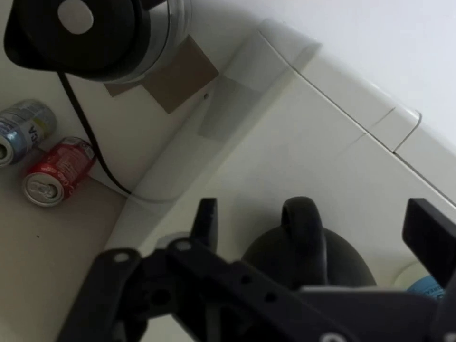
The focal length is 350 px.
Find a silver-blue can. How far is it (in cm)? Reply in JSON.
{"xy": [15, 130], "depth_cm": 46.0}
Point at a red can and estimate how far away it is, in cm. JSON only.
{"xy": [62, 168], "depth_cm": 49.3}
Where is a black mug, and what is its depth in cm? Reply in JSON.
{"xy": [309, 257], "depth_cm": 20.8}
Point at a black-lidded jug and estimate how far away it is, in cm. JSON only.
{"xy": [100, 40], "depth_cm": 29.9}
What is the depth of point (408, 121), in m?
0.255
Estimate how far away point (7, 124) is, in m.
0.458
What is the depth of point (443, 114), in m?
0.575
